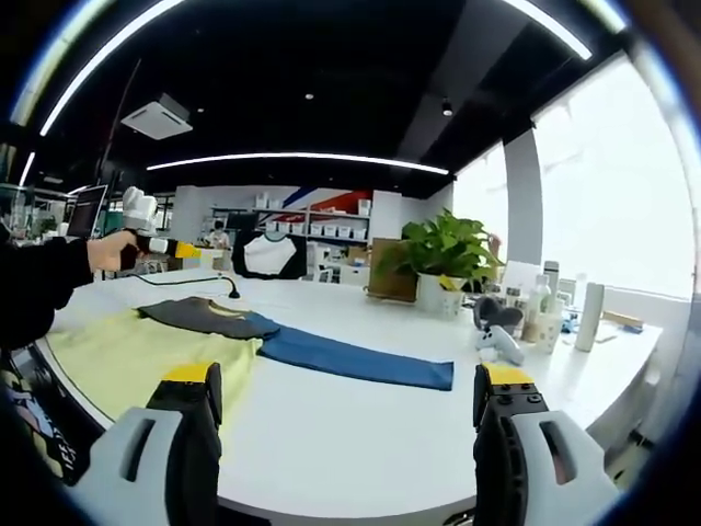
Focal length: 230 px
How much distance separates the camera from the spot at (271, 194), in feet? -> 18.0
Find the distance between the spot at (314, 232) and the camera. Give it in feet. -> 17.4
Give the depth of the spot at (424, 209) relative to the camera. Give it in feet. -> 17.9
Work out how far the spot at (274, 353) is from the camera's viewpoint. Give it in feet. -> 1.1
